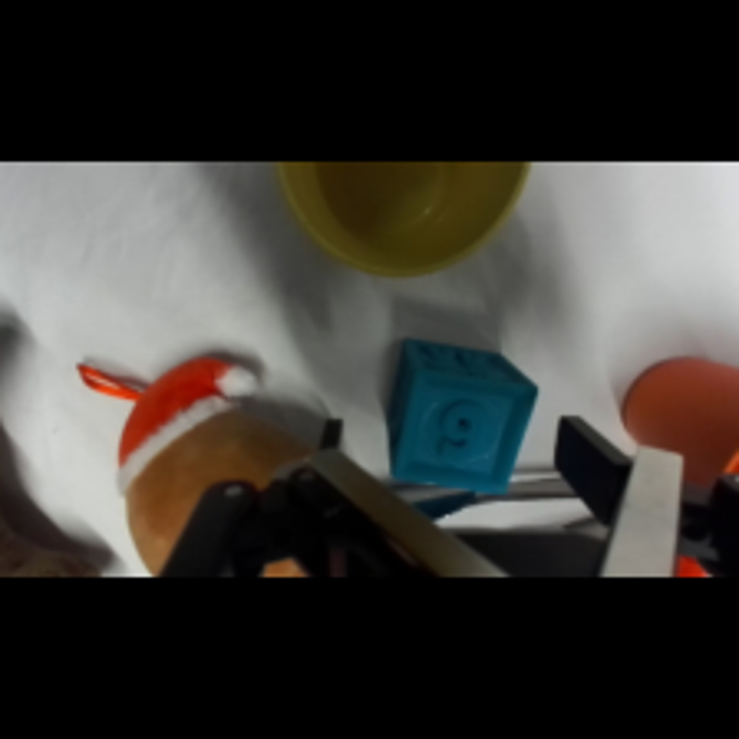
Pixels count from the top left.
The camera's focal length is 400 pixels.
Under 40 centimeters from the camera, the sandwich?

Not in the image.

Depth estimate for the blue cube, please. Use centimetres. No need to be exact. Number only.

17

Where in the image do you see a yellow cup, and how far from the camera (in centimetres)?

(400,206), 19 centimeters

